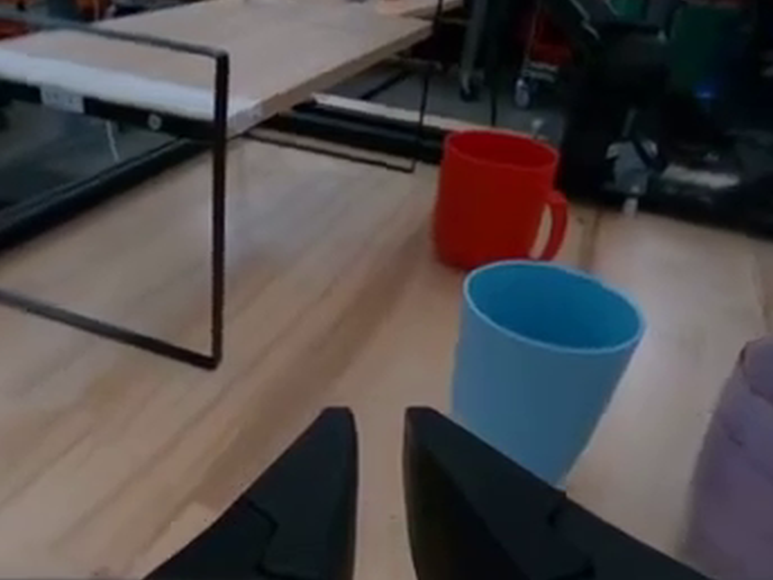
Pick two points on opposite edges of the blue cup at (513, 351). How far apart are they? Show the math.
Actual span ≈ 6.9 cm
Edges: (461, 325), (609, 399)
Apparent span = √((609 − 461)² + (399 − 325)²) = 165 px
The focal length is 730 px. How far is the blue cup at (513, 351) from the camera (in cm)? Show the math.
Distance from the camera = focal length × actual span ÷ apparent span = 730 × 6.9 ÷ 165 = 30.5 cm
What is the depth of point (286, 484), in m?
0.078
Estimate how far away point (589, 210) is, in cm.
69.0
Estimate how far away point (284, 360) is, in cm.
43.7
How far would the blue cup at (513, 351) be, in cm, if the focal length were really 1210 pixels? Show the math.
Distance from the camera = focal length × actual span ÷ apparent span = 1210 × 6.9 ÷ 165 = 50.6 cm
